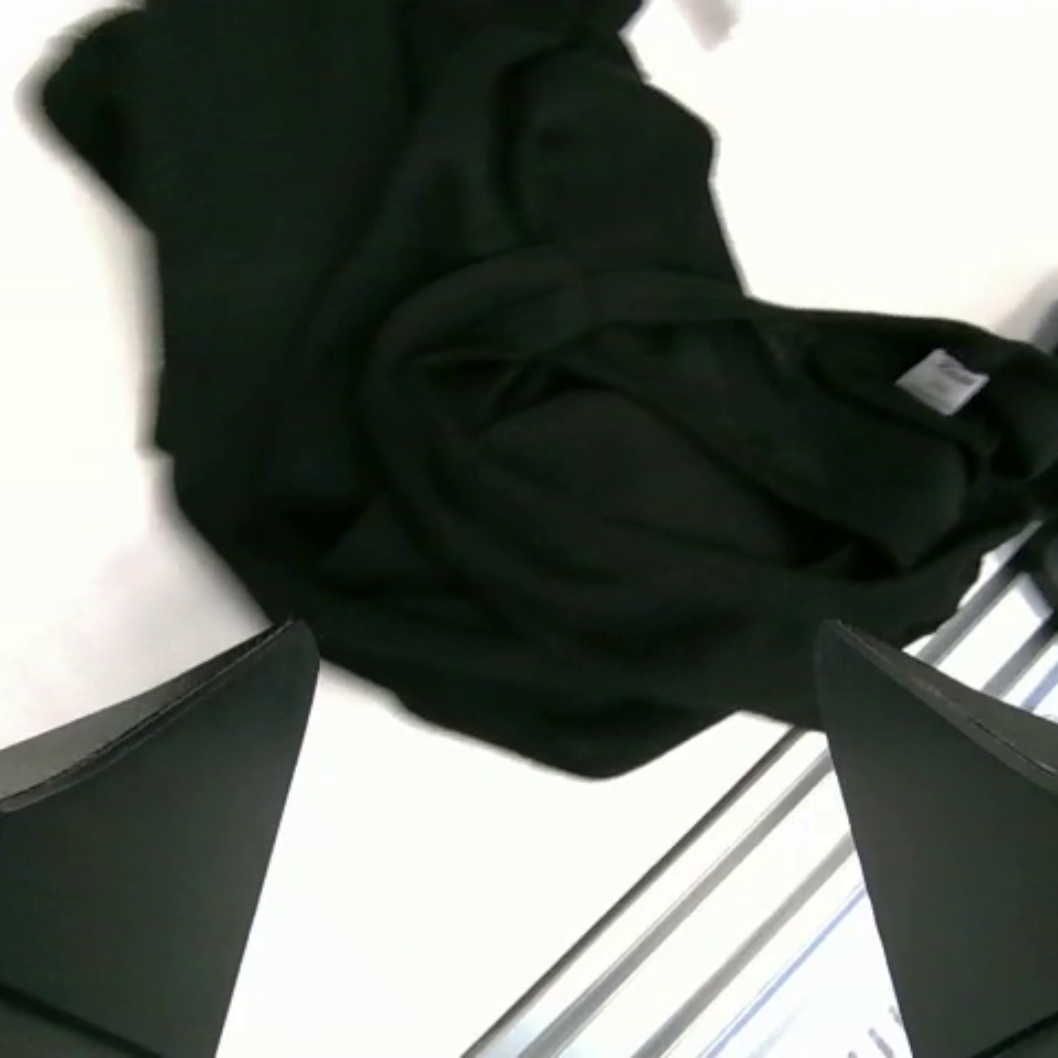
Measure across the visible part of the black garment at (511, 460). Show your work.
Actual span ≈ 18.1 cm
Opposite edges: (399, 695), (680, 109)
Span in the image = √((680 − 399)² + (695 − 109)²) = 650 px
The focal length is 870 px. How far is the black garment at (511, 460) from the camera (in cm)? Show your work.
Distance from the camera = focal length × actual span ÷ span in the image = 870 × 18.1 ÷ 650 = 24.2 cm
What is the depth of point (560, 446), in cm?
23.0
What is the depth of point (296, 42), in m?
0.213
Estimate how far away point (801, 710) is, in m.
0.249
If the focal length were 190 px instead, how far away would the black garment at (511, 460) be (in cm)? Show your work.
Distance from the camera = focal length × actual span ÷ span in the image = 190 × 18.1 ÷ 650 = 5.3 cm
